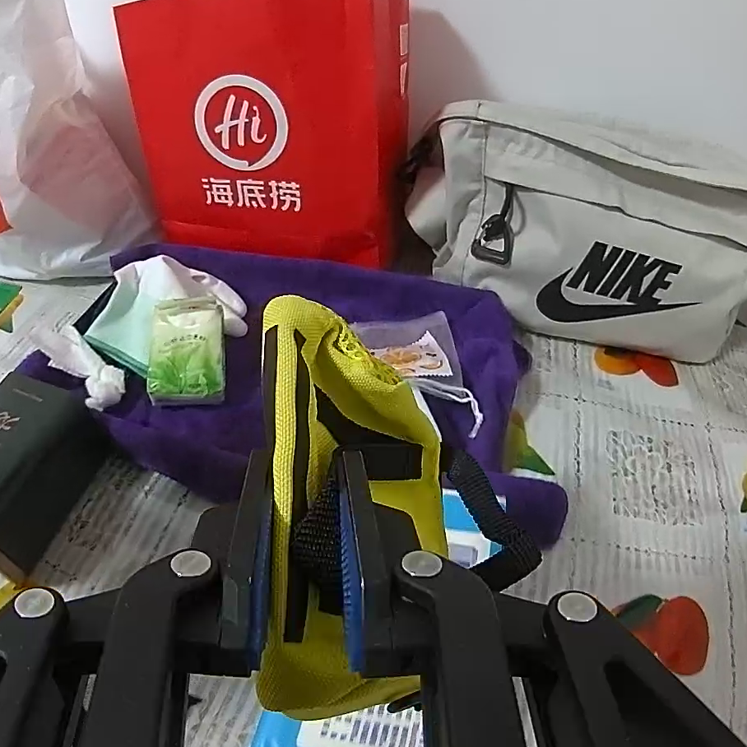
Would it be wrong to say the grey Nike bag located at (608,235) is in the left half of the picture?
Yes.
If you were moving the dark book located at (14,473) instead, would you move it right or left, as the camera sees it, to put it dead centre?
Right.
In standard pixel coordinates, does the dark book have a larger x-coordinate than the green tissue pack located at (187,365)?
No.
